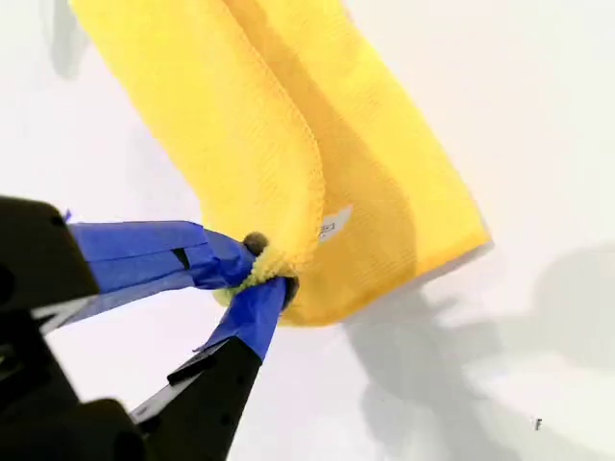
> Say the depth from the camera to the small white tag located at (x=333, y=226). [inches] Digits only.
7.2
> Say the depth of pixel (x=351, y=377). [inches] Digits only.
8.1
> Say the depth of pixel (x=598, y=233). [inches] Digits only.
6.0
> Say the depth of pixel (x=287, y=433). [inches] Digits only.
8.9
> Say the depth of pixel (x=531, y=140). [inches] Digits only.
6.3
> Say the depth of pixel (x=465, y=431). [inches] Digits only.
7.2
